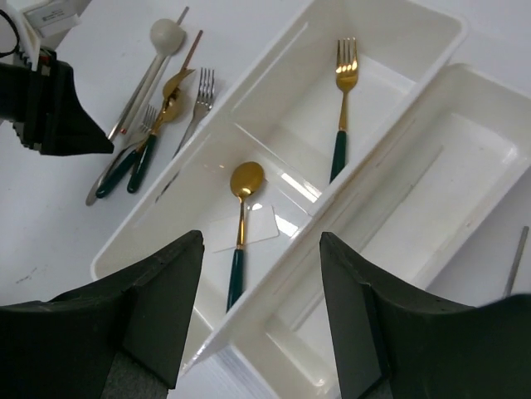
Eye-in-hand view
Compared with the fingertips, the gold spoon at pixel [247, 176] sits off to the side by 2.4 cm left.
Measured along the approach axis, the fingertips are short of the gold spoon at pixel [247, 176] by 17.4 cm.
